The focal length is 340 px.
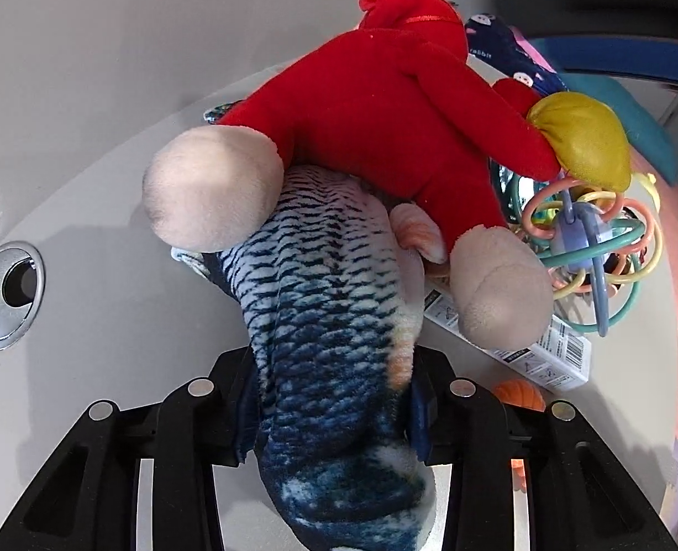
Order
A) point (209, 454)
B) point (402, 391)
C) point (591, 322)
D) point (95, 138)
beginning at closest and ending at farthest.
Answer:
point (209, 454)
point (402, 391)
point (95, 138)
point (591, 322)

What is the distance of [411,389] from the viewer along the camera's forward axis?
3.59 inches

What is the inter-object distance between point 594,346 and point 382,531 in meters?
0.249

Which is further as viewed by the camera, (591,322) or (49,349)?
(591,322)

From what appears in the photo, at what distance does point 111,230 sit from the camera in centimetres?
18.3

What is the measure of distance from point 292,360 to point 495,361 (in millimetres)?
159

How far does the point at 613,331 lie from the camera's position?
9.19 inches

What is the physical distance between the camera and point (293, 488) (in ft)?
0.257

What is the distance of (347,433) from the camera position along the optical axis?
8.2 cm

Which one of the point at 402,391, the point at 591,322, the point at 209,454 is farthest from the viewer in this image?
the point at 591,322

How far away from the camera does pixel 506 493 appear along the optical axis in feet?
0.167

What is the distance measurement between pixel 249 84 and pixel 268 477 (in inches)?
12.81

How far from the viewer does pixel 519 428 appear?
0.073 meters

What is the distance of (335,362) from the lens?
8.8 centimetres

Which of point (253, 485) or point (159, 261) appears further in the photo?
point (159, 261)

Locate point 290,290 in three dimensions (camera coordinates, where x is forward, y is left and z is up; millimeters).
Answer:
(95, 13, -4)

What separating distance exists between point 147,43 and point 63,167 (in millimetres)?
113

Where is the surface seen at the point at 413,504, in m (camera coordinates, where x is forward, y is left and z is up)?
(0.077, -0.020, -0.064)

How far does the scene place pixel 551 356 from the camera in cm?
18.3

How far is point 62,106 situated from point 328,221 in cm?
21.7

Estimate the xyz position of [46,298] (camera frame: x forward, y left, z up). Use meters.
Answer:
(0.150, 0.177, -0.019)

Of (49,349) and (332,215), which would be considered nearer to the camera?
(332,215)

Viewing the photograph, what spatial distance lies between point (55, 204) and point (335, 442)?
245 mm
